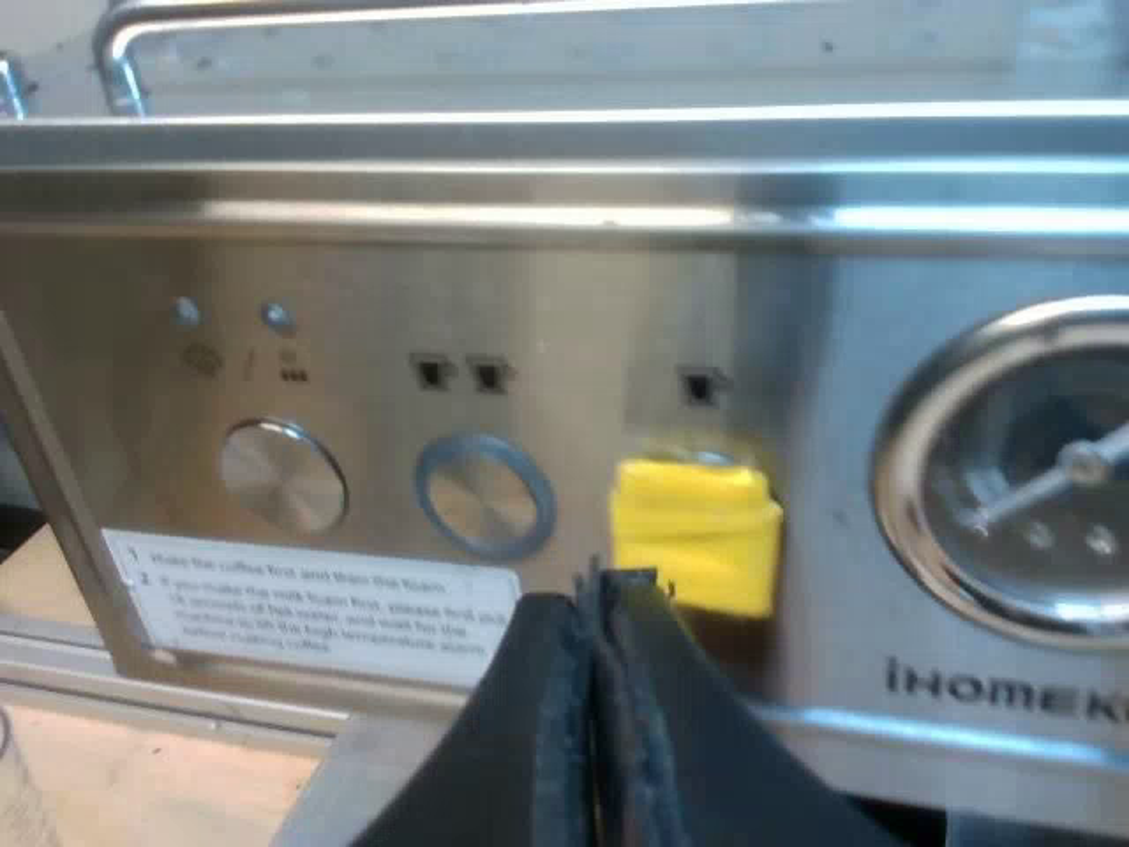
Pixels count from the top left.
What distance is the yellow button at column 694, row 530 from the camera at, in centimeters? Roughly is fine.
About 13 centimeters.
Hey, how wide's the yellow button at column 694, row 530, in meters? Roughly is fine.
0.02 meters
